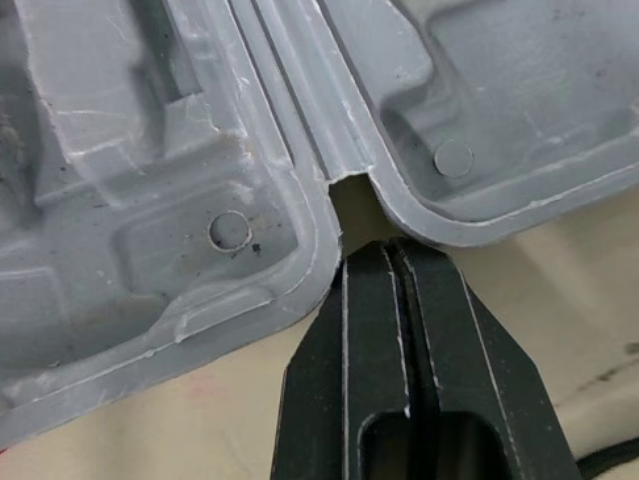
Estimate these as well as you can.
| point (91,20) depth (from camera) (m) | 0.099 |
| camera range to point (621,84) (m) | 0.107 |
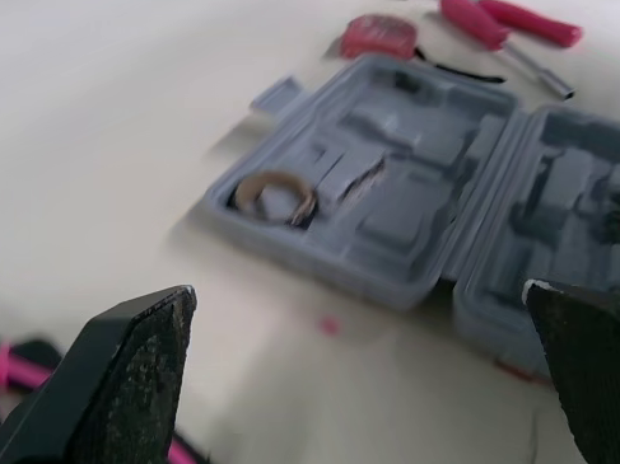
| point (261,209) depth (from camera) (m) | 0.242 |
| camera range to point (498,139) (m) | 0.292 |
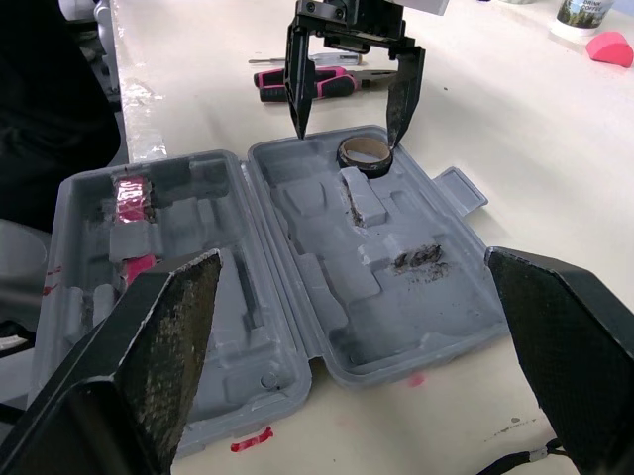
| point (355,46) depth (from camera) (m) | 0.277 |
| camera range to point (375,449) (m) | 0.180 |
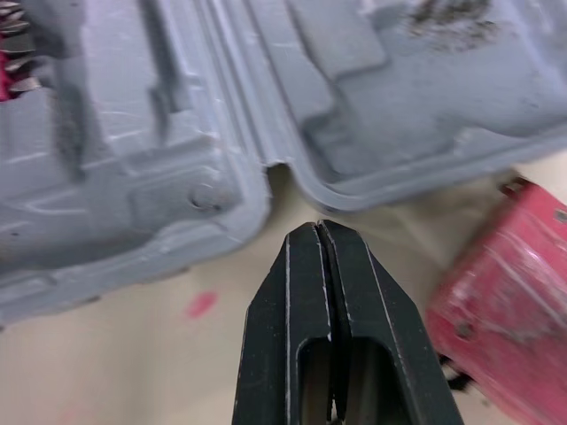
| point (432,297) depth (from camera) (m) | 0.110 |
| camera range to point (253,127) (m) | 0.102 |
